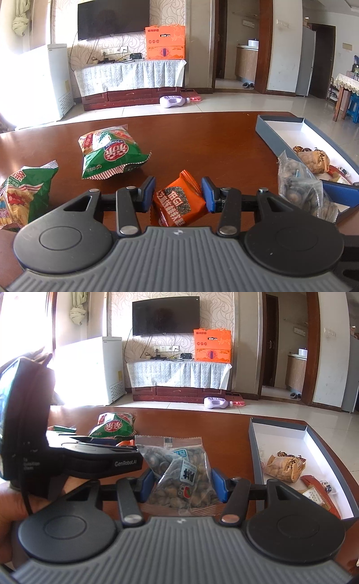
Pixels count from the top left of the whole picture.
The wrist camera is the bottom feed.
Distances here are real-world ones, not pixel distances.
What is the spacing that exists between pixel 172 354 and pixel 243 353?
992 mm

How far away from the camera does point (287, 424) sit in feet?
1.247

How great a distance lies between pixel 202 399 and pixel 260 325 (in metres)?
1.350

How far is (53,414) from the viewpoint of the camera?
559 mm

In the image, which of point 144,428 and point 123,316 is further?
point 123,316

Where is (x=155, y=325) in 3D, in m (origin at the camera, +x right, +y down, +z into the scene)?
(-0.376, -1.440, 1.933)

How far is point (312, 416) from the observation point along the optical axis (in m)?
1.761

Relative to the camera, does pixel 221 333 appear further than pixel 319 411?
No

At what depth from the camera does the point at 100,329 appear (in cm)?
205.3

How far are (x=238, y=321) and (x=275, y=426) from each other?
2071 mm

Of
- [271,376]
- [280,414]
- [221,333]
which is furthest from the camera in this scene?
[271,376]

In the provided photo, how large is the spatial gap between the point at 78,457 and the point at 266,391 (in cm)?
321.1

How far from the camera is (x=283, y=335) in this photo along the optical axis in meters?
2.704

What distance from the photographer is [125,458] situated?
138 millimetres

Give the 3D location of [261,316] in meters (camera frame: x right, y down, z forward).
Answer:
(1.069, -1.548, 1.673)

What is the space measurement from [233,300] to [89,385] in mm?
2250

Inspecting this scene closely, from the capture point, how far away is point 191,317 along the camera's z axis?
182.8cm

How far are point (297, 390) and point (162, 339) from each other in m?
2.688

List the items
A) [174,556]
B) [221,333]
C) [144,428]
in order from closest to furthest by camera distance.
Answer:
[174,556] → [144,428] → [221,333]

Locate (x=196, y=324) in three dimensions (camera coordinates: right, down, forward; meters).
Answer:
(0.184, -1.389, 1.877)

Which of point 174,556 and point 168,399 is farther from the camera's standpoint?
point 168,399

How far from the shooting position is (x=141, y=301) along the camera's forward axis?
1751mm

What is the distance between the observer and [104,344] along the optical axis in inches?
64.10
